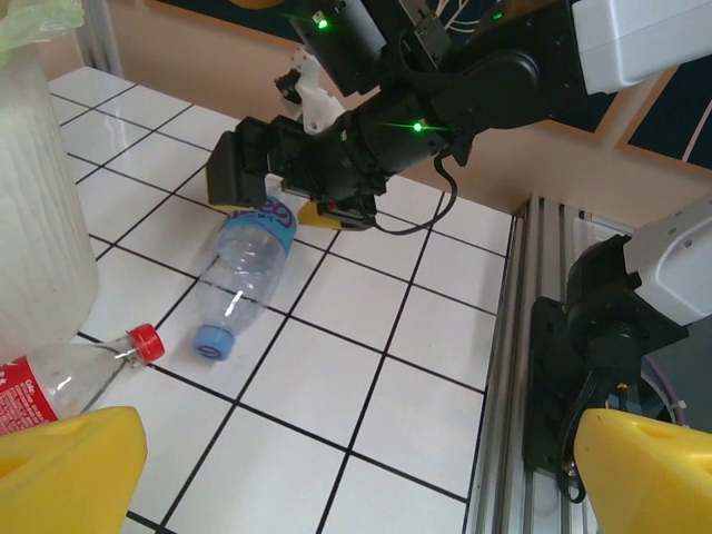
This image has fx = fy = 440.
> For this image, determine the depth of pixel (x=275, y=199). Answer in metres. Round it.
About 0.43 m
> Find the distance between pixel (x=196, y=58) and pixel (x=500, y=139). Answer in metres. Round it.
About 0.48 m
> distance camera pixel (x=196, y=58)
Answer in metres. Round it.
About 0.68 m
